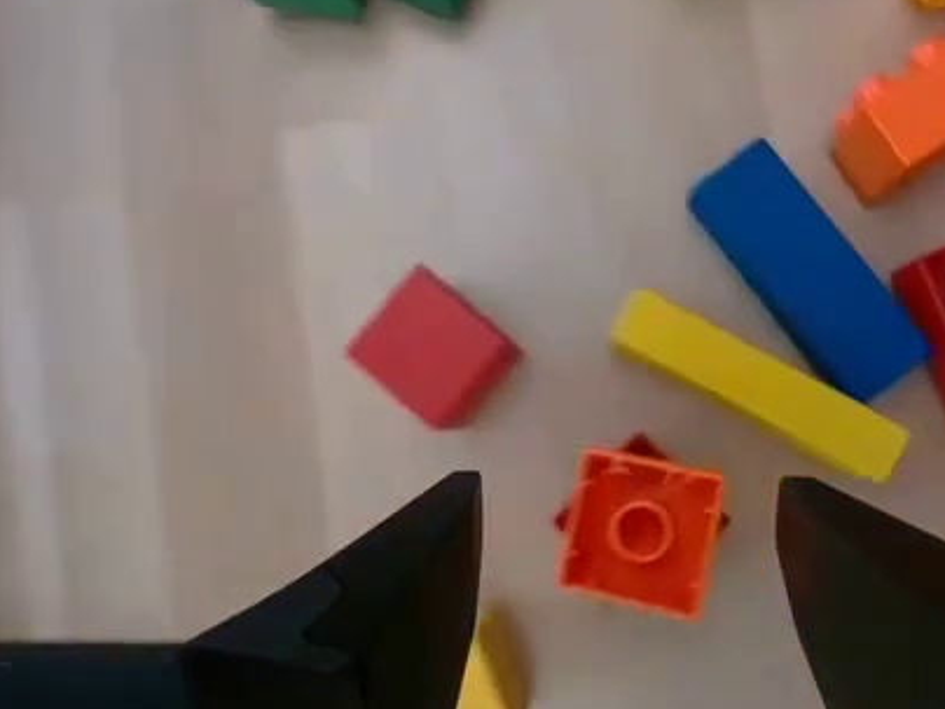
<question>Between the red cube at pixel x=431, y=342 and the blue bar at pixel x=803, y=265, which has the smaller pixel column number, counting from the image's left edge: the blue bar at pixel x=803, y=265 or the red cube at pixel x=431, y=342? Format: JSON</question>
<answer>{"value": "the red cube"}</answer>
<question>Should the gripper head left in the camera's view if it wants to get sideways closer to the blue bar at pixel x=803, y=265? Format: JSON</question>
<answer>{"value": "no"}</answer>
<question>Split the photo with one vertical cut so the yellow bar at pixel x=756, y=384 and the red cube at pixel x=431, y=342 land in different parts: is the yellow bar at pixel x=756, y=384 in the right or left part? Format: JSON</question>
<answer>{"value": "right"}</answer>
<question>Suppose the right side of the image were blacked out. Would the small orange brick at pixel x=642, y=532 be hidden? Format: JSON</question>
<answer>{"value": "yes"}</answer>
